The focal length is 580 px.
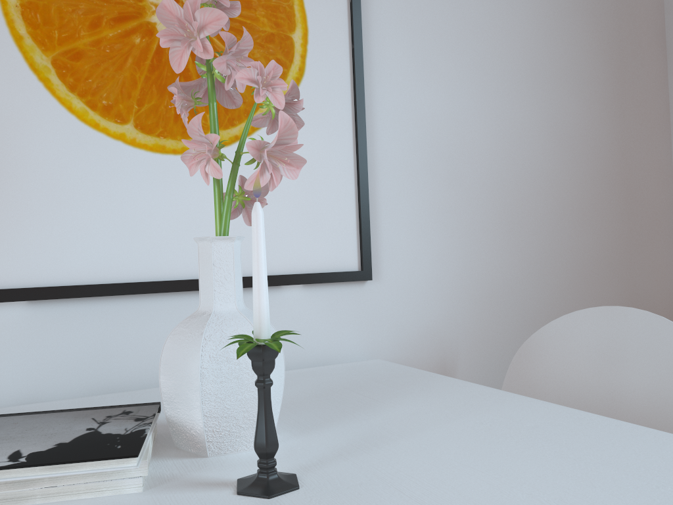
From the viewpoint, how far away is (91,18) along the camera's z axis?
3.27 ft

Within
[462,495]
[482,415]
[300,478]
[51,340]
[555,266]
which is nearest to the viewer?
[462,495]

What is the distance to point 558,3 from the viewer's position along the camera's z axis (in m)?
1.52

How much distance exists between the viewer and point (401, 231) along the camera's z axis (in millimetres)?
1272

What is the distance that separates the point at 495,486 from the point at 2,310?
79 centimetres

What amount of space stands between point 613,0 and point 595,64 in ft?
0.67

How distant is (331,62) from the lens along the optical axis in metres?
1.20

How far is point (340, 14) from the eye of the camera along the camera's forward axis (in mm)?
1215

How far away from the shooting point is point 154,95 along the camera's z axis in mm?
1038

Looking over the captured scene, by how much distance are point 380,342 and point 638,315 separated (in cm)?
49

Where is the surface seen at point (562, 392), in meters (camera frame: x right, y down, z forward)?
(0.48, 0.29, 1.14)

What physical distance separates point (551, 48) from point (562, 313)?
2.23ft

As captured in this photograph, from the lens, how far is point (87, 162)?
0.98 m

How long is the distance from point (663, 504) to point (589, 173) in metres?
1.22

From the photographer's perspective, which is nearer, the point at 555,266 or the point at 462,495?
the point at 462,495

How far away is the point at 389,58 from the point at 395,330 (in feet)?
1.95

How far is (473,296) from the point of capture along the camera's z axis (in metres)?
1.35

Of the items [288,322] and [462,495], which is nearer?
[462,495]

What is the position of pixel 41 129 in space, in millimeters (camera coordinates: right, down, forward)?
(-456, -190, 956)

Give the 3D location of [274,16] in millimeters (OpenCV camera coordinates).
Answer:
(-88, -451, 1147)

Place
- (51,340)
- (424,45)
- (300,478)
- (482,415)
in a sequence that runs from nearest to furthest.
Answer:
1. (300,478)
2. (482,415)
3. (51,340)
4. (424,45)

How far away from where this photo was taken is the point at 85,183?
983mm

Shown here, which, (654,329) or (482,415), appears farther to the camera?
(654,329)
